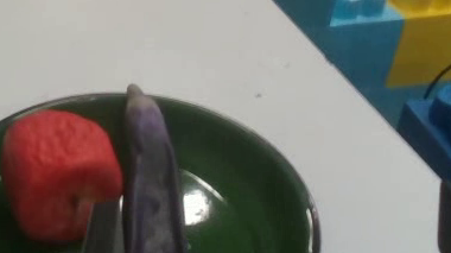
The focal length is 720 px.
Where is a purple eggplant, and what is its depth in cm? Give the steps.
Pixel: (152, 203)
Edge pixels: (124, 195), (181, 192)
Size in the image = sqrt((181 - 124)**2 + (195 - 192)**2) = 57 px
True size ~ 3.3 cm
Distance from the camera = focal length * true size / size in the image = 720 * 3.3 / 57 = 41.7 cm
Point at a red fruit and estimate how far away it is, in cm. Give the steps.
Pixel: (61, 168)
Edge pixels: (42, 110), (80, 238)
Size in the image = sqrt((80 - 42)**2 + (238 - 110)**2) = 134 px
True size ~ 7.9 cm
Distance from the camera = focal length * true size / size in the image = 720 * 7.9 / 134 = 42.4 cm
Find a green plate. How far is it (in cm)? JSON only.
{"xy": [253, 235], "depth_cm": 43.9}
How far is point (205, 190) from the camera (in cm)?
47.2
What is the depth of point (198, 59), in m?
0.62
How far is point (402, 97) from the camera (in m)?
1.37
